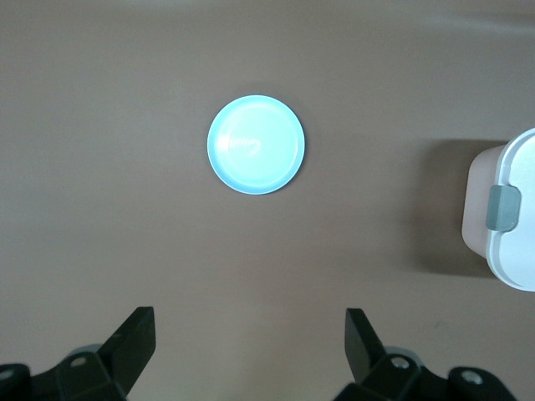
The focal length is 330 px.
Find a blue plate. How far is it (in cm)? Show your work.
Position in the image: (255, 135)
Endpoints: (256, 95), (256, 194)
Apparent size = 194 - 95 = 99 px
Actual size ≈ 18.5 cm
Distance from the camera = focal length * actual size / apparent size = 330 * 18.5 / 99 = 61.7 cm
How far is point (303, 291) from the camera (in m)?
0.65
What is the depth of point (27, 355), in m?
0.72
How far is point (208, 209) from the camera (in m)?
0.65
